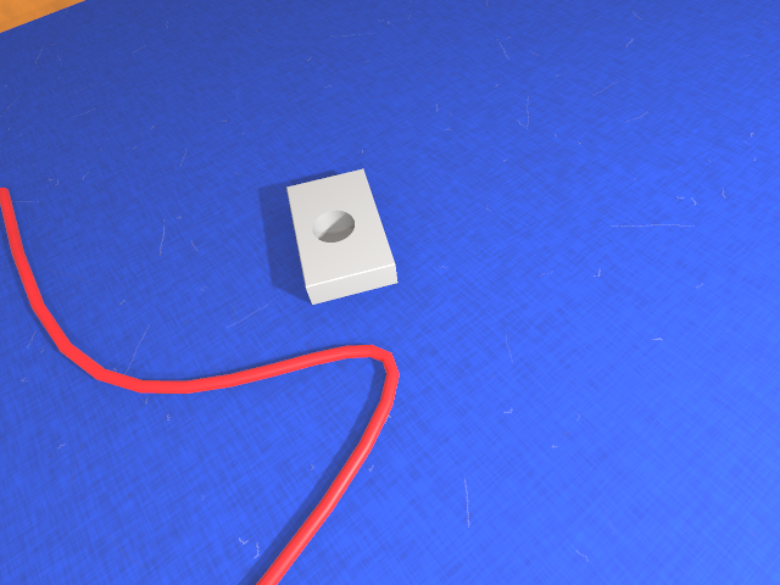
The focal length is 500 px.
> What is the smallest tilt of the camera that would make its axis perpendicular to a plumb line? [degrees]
55
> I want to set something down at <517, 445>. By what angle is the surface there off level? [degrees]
0
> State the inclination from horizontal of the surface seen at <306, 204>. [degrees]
0
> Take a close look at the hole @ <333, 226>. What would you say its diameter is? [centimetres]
2
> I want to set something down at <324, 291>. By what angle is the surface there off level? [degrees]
90
